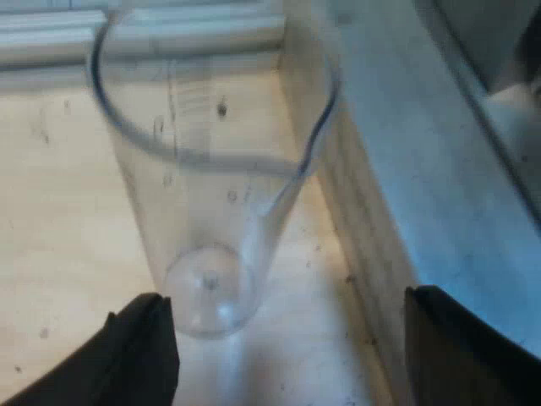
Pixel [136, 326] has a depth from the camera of 10 cm.
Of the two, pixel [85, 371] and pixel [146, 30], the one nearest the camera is pixel [85, 371].
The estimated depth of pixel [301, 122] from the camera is 25 cm.
